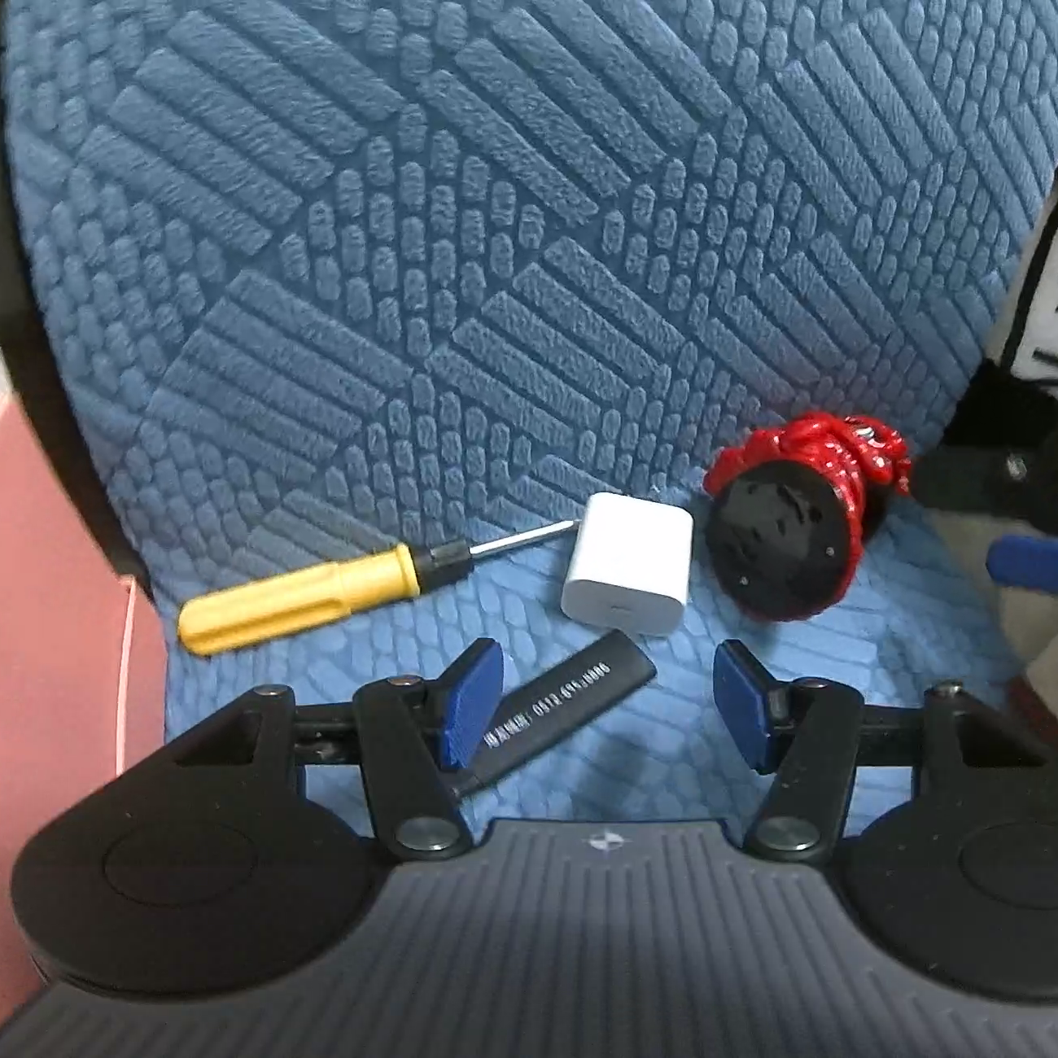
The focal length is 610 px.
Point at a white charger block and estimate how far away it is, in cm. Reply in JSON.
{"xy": [628, 574], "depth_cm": 20.4}
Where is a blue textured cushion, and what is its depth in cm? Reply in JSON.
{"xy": [531, 286], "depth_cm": 16.5}
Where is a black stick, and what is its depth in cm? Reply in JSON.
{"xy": [571, 705], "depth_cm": 18.8}
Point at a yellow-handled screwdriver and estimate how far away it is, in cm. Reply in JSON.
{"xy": [303, 587], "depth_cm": 19.1}
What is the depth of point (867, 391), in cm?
23.0
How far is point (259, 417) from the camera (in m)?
0.161
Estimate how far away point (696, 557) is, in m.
0.244
